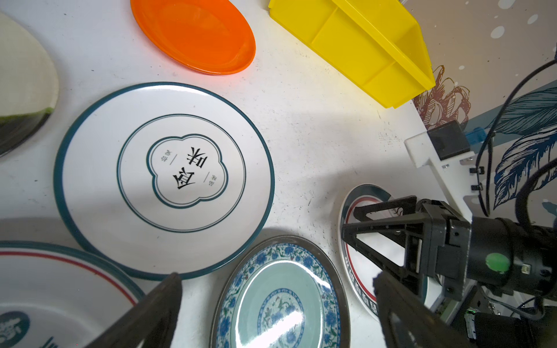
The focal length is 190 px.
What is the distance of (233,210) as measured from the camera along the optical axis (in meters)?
0.206

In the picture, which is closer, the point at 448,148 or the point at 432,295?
the point at 448,148

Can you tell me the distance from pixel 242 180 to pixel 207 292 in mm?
106

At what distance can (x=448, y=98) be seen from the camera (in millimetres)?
560

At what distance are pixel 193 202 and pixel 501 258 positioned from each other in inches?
10.91

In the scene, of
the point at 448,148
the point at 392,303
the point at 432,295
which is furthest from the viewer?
the point at 432,295

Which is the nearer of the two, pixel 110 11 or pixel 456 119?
pixel 110 11

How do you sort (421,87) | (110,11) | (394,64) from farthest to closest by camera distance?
(421,87)
(394,64)
(110,11)

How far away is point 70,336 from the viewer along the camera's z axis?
0.127 m

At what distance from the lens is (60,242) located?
141 millimetres

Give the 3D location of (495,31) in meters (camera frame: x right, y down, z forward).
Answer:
(0.525, -0.312, 0.468)

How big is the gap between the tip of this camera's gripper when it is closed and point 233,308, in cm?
11.1

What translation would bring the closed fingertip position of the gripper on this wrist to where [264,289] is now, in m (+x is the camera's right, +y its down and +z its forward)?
(-0.013, 0.062, 0.101)

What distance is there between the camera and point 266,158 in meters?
0.234

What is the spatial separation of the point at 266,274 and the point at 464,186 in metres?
0.212

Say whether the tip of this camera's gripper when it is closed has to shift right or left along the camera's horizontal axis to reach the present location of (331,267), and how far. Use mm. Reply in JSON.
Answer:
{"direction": "right", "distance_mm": 63}

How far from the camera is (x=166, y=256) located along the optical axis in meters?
0.160

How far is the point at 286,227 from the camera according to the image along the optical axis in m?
0.237

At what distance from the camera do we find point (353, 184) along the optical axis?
324mm

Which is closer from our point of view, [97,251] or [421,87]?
[97,251]

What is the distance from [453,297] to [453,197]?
0.082 m

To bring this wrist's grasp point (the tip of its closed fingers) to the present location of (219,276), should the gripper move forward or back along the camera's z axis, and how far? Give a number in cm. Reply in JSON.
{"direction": "forward", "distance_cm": 8.8}

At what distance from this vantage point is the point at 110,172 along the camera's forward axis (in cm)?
16.4

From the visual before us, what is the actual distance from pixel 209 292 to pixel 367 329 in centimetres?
20.6

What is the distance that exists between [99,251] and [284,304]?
0.166 meters

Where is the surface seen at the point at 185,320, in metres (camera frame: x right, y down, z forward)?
(-0.075, 0.116, 0.160)

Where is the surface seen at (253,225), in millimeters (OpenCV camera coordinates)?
(-24, 53, 200)
